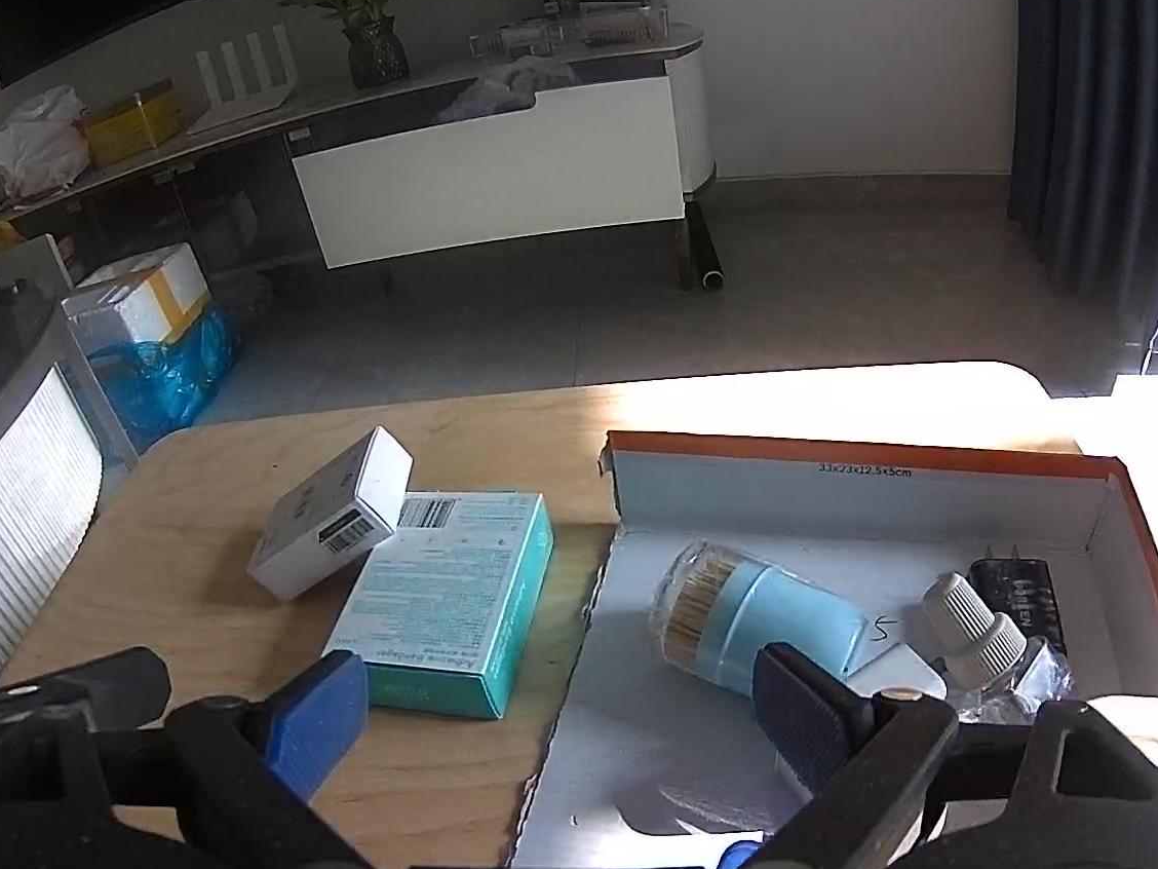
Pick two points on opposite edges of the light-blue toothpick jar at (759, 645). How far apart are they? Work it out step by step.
True span ≈ 4.3 cm
Opposite edges: (739, 694), (791, 574)
Apparent span = √((791 − 739)² + (694 − 574)²) = 131 px
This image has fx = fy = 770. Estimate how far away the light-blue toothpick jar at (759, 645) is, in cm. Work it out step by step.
Depth = focal length × true span / apparent span = 770 × 4.3 / 131 = 25.3 cm
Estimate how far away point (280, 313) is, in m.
1.50
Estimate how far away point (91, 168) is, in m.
1.29
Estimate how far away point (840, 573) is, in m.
0.29
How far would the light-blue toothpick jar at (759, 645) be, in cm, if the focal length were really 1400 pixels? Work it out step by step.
Depth = focal length × true span / apparent span = 1400 × 4.3 / 131 = 46.0 cm
